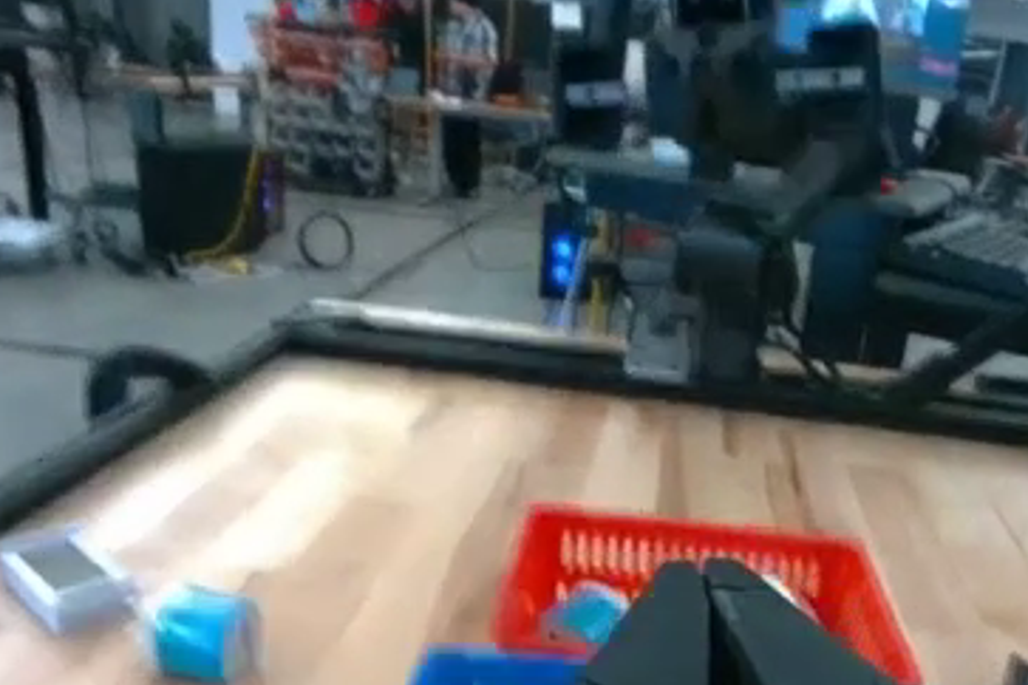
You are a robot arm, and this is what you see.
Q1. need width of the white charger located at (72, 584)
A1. To fit around the white charger located at (72, 584), the fingers should spread 3.7 centimetres.

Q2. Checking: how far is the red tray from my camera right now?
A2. Along the camera's viewing axis, the red tray is 41.3 centimetres out.

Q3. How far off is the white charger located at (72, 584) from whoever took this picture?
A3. The distance between the camera and the white charger located at (72, 584) comes out to 39.2 centimetres.

